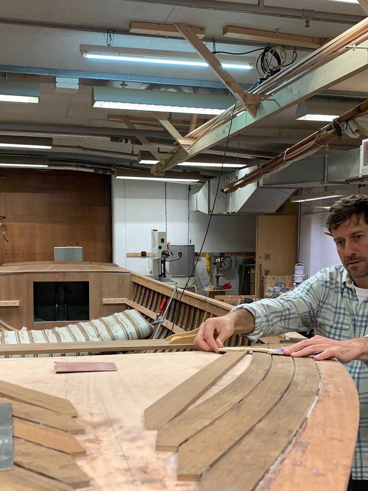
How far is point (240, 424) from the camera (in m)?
1.023
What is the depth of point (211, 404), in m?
1.147
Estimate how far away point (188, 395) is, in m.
1.255
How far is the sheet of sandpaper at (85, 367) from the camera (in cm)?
156.2
